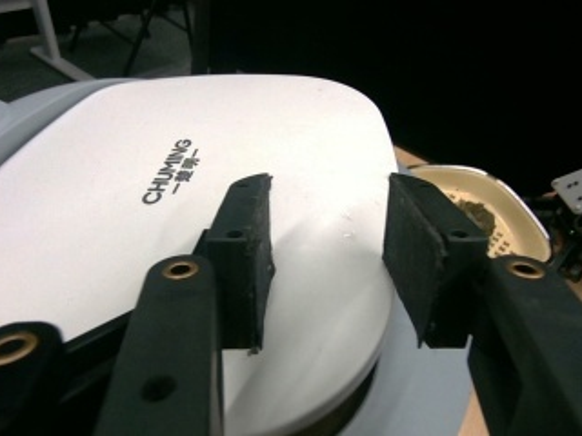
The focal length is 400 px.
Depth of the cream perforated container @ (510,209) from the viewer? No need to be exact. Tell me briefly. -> I'd estimate 40 centimeters.
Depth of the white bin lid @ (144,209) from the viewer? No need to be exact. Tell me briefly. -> I'd estimate 14 centimeters.
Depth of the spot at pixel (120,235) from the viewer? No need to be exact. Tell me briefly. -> I'd estimate 13 centimeters.
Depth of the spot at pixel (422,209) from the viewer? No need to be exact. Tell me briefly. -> I'd estimate 9 centimeters.
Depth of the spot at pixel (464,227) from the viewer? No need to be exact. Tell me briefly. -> I'd estimate 8 centimeters.
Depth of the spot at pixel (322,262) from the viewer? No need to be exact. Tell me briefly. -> I'd estimate 12 centimeters.
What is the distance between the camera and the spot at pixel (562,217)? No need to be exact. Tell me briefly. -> 49 centimeters or so.
